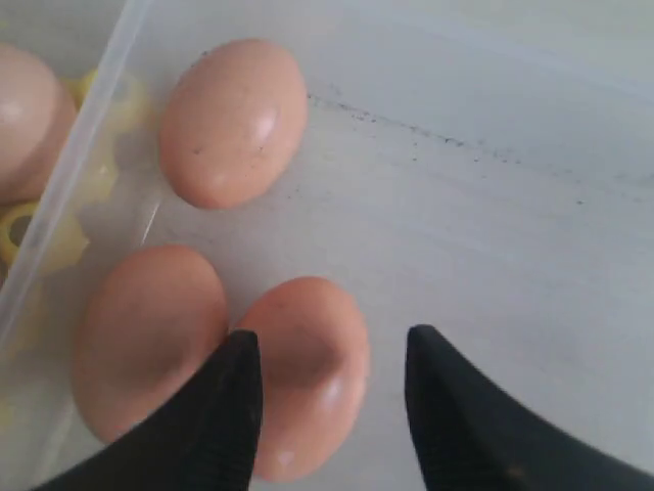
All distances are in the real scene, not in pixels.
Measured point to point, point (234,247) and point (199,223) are 0.6 in apart.
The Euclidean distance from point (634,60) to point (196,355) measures 8.2 in.
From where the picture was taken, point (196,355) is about 5.7 in away.
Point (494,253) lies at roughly 7.6 in from the camera.
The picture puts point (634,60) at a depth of 8.4 in.
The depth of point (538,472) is 2.5 in.
